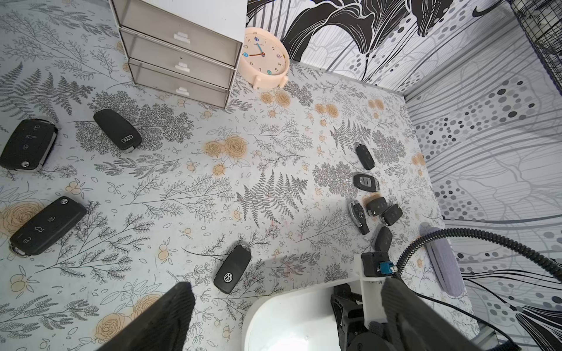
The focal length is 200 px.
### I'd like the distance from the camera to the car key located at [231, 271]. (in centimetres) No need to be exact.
30

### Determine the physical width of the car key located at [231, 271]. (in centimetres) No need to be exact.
3

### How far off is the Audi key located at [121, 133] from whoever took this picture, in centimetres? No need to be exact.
29

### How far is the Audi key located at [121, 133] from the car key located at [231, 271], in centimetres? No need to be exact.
25

